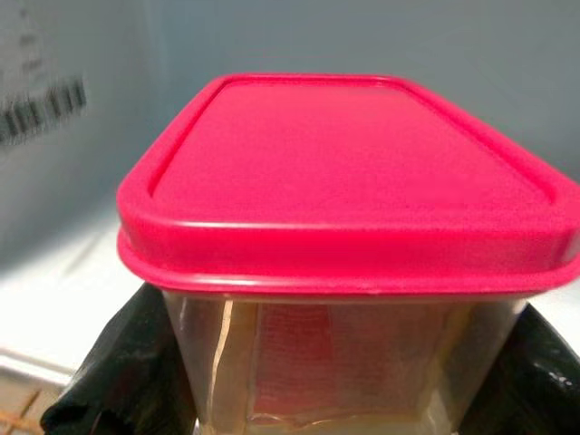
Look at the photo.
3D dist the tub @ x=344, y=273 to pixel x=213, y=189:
2.3 centimeters
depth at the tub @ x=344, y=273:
5.2 centimeters
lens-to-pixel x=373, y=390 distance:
6.9 centimeters
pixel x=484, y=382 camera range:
6.6 centimeters
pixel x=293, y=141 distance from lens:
6.9 centimeters
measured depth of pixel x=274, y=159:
6.4 centimeters
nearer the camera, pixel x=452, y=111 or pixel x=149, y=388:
pixel x=149, y=388
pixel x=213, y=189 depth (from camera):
5.7 centimeters
